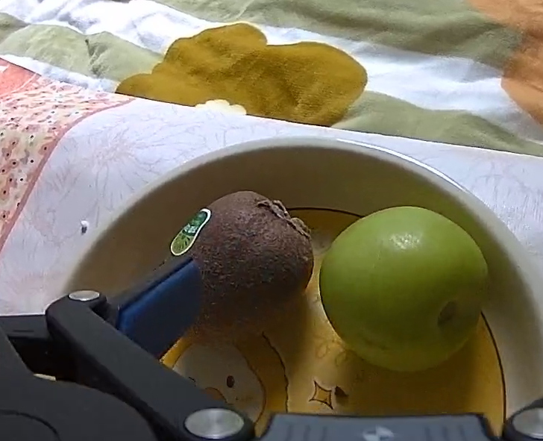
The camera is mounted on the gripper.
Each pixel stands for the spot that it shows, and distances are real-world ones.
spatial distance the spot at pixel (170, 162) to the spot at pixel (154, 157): 1.2 cm.
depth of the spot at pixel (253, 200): 19.9 cm.
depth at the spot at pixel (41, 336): 8.9 cm.
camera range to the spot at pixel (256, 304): 19.0 cm.
